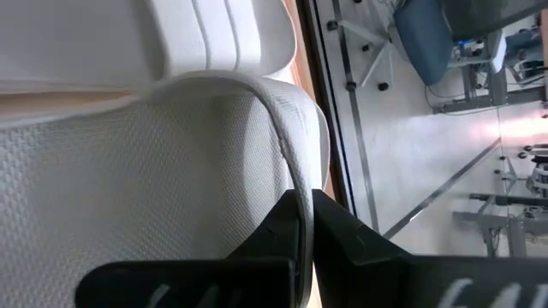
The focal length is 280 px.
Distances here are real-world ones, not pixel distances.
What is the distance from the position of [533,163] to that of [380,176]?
340.4 cm

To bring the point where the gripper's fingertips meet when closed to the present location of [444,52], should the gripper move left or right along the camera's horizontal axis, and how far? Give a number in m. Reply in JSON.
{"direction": "right", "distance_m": 1.022}

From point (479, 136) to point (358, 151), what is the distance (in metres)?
2.75

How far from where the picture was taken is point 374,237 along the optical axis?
0.07 meters

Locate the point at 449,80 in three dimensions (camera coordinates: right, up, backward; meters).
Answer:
(1.740, 0.756, -2.833)

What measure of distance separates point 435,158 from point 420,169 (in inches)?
13.76

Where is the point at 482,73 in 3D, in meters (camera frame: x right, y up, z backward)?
(1.909, 0.766, -2.593)

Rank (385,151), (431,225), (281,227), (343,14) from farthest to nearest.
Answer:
1. (431,225)
2. (385,151)
3. (343,14)
4. (281,227)

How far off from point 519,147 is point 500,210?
1250 millimetres

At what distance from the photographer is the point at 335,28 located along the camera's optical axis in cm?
179.7

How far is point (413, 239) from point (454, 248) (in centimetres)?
97.8

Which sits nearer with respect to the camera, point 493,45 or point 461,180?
point 493,45

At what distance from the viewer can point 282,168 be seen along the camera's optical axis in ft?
0.49

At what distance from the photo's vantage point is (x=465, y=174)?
330.6 centimetres

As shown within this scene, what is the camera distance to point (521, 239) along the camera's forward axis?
302.7 cm

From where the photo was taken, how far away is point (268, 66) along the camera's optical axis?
0.27m

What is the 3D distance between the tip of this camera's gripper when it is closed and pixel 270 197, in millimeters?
41

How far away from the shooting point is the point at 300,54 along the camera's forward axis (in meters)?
0.32

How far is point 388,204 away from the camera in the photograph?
2.19 metres

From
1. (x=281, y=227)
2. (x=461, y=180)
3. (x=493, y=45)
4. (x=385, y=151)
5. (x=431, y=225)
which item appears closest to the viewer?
(x=281, y=227)

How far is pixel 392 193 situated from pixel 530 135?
332.9 cm

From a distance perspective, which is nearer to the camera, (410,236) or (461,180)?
(410,236)

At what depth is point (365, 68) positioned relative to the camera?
1.98 m

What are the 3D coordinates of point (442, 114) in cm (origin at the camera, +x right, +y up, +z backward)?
(171.7, 42.6, -291.7)

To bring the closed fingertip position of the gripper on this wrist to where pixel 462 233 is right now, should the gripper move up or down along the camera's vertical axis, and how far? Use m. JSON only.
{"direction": "down", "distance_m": 0.902}

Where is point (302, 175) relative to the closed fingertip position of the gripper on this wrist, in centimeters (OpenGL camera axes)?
(-0.3, 1.2, 2.0)

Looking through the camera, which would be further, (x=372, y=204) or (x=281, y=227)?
(x=372, y=204)
